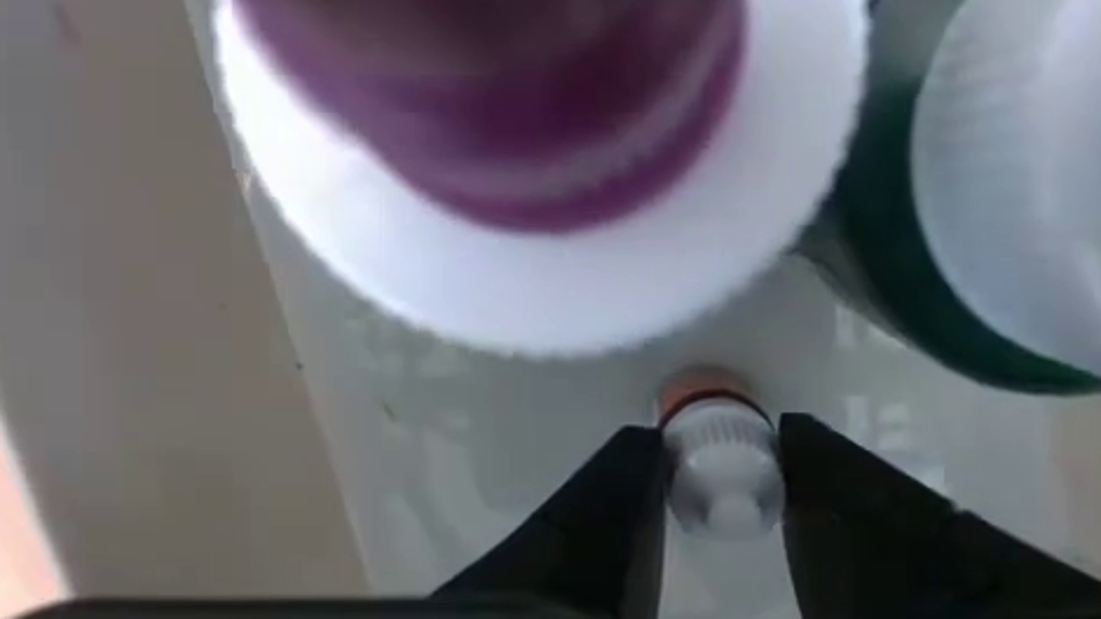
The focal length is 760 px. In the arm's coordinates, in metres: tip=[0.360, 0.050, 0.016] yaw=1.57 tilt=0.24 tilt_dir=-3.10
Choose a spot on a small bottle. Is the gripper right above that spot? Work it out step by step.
Small bottle: at (713, 451)
Where the gripper would land: (725, 447)
Error right in the image ≈ -0.003 m
Error up in the image ≈ 0.004 m
Image right, in the arm's axes = (cos(yaw), sin(yaw)) = (cos(1.57), sin(1.57)) = (0.001, 1.000)
Image up, in the arm's axes = (-sin(yaw), cos(yaw)) = (-1.000, 0.001)
Move = error right · image right + error up · image up = -0.003 · (0.001, 1.000) + 0.004 · (-1.000, 0.001) = (-0.004, -0.003) m
Goal = tip + move = (0.360, 0.050) + (-0.004, -0.003) = (0.356, 0.047) m
Distance to move = √((-0.004)² + (-0.003)²) = 0.005 m
Lined up (within 0.02 m)? 0.005 < 0.02, so yes
